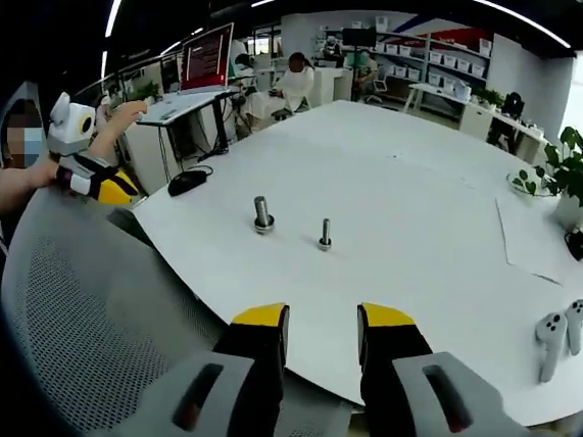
What distance is the thinner stud @ 325,235 from the camera at?
32.6cm
When you look at this photo, can you tell me which of the two, the spot at 438,220 or the black mouse @ 188,181, is positioned farther away from the camera that took it?
The black mouse @ 188,181
Along the optical axis, what's the offset from the thicker stud @ 261,212 to the spot at 311,57?
403.1cm
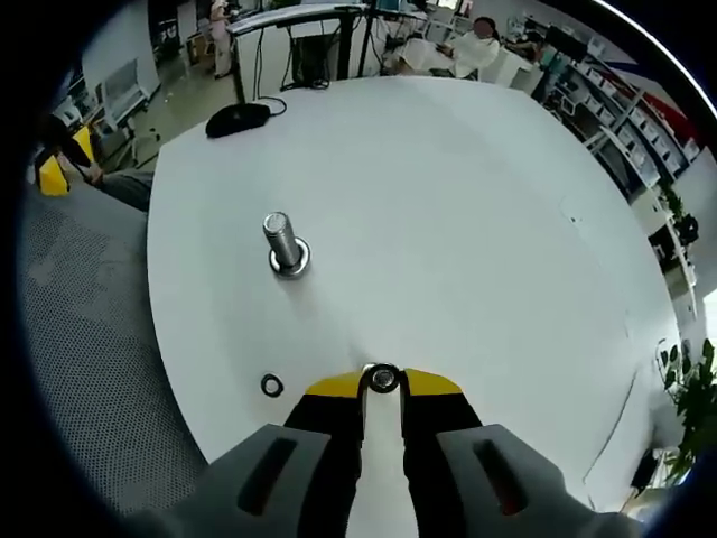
What distance is the black mouse @ 235,117 from the camera at?
26.3cm
When you look at this photo, can you tell me which of the two, the larger threaded bolt @ 286,244 or the small metal washer @ 383,379, is positioned farther away from the camera that took it?
The larger threaded bolt
Along the optical axis, what's the offset from the spot at 305,246 to the spot at 541,182?
12.8cm
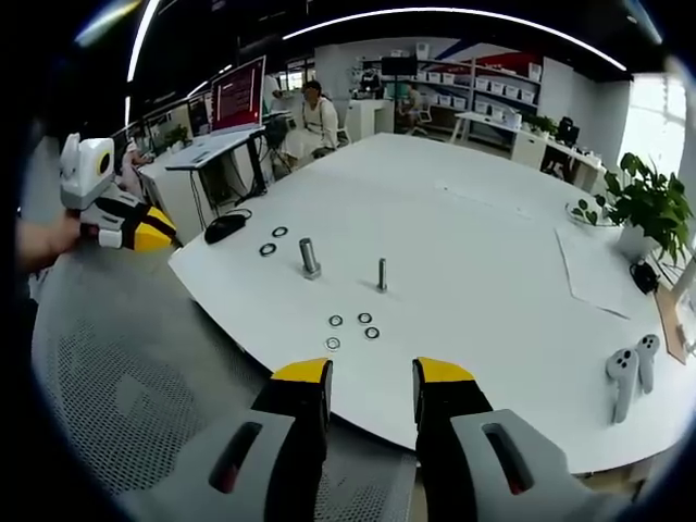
What distance is the spot at 451,141 from the camera at?
271.2cm
When you look at this photo, can you tell me which of the two, the spot at 394,344 or the thicker bolt-like post @ 310,258, is positioned farther away from the camera that took it?
The thicker bolt-like post @ 310,258
Along the optical axis, what's the offset from the spot at 500,419 to the thin threaded stud @ 382,273?
26.7cm
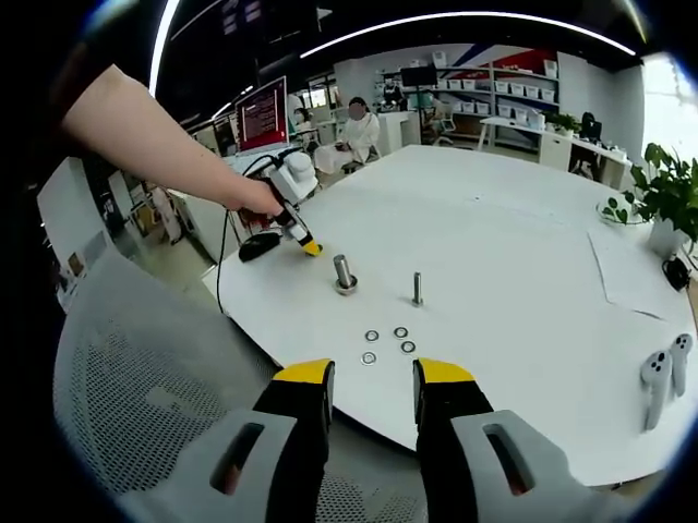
What distance is the thin bolt @ 417,287 from the camera at?
30.9cm
When you look at this photo, can you tell me which of the two, the stud @ 345,271 or the spot at 401,100, is positioned farther away from the camera that took it?
The spot at 401,100
Along the optical axis, what's the offset from the spot at 237,387 to the spot at 197,247?
205.4cm
